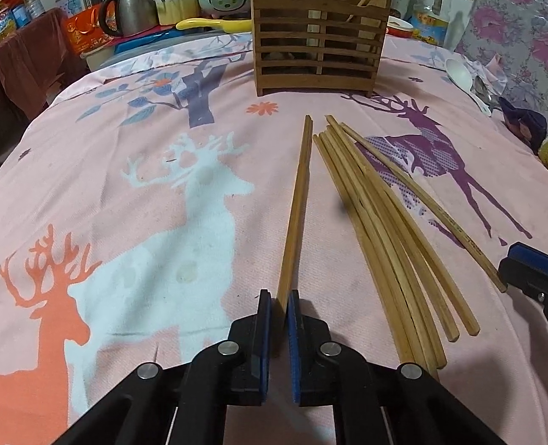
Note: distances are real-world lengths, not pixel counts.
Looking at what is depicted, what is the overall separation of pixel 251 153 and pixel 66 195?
163 mm

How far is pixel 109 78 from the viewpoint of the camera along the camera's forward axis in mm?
344

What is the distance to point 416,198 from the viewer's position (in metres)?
0.174

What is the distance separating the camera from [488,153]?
0.214m

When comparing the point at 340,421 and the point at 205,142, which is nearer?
the point at 340,421

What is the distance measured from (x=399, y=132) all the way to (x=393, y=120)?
23 mm

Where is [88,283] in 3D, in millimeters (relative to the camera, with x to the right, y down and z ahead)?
(-113, 35, 126)

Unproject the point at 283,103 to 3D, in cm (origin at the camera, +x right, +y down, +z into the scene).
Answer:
(0.9, -12.1, 24.7)

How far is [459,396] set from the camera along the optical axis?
0.089m

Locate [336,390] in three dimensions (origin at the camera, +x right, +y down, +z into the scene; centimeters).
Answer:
(1.7, 4.6, 6.0)

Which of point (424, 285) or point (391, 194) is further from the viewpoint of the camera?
point (391, 194)

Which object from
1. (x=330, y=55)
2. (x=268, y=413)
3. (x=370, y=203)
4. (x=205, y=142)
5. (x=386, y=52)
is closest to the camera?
(x=268, y=413)

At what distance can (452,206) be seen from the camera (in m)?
0.169

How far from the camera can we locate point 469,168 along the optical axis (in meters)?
0.197

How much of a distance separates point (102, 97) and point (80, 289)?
31.7 cm

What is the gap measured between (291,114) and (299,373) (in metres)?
0.222

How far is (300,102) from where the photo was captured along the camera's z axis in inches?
9.91

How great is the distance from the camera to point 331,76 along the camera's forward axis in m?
0.257

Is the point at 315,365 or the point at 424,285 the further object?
the point at 424,285

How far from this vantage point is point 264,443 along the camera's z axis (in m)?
0.084

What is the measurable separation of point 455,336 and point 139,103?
0.347 metres

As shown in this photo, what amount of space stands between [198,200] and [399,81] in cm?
34.2

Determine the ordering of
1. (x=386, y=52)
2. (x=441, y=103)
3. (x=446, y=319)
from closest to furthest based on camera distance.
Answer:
(x=446, y=319)
(x=441, y=103)
(x=386, y=52)
